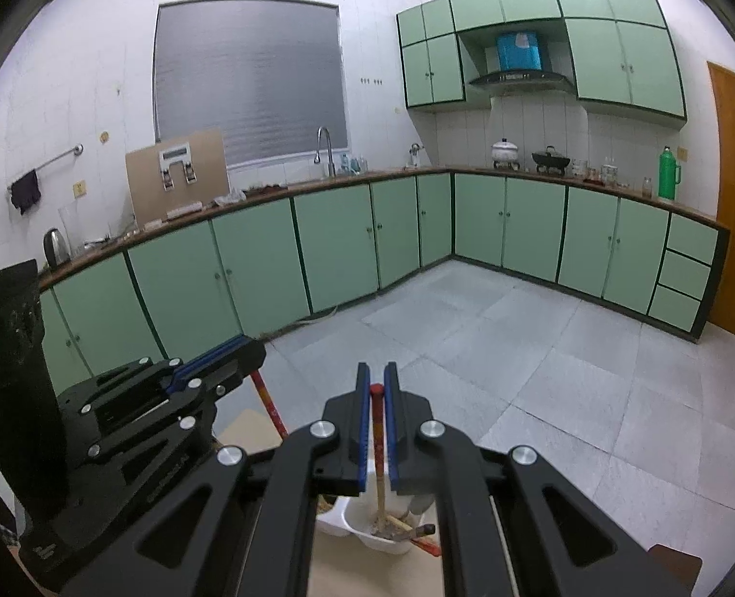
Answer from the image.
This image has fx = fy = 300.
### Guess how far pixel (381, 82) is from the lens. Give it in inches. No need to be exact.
About 81 in.

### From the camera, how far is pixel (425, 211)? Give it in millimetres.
About 2074 mm.

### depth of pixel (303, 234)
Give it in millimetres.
About 1532 mm.

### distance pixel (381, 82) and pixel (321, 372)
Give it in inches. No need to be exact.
About 92 in.

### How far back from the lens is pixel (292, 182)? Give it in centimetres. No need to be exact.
About 193 cm.

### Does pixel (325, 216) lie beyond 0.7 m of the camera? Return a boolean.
True

